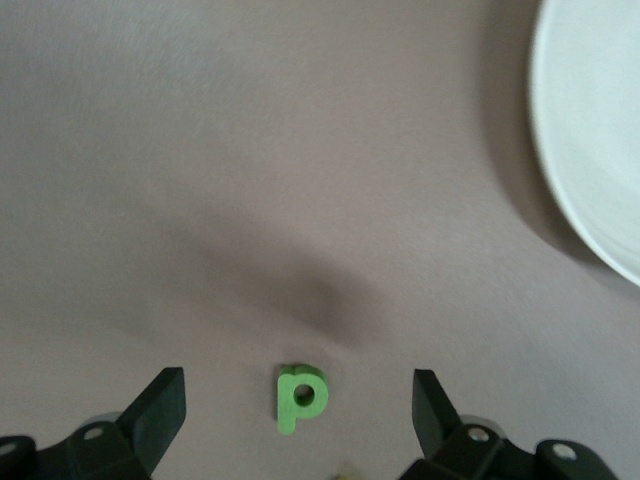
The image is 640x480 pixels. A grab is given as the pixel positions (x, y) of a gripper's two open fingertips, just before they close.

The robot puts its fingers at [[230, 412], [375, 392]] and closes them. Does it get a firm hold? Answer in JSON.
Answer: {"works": true}

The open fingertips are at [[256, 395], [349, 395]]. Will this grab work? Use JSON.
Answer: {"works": true}

